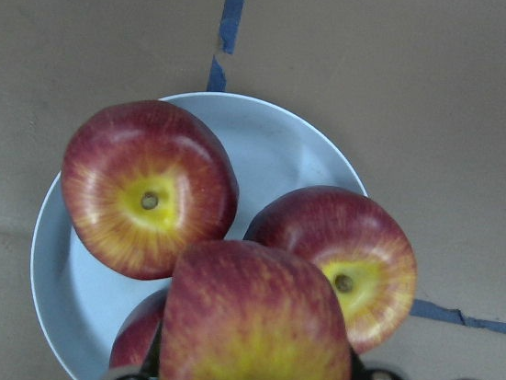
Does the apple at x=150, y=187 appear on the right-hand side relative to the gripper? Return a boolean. false
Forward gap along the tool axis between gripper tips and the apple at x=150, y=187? roughly 12 mm
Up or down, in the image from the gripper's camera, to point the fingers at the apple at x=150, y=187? up
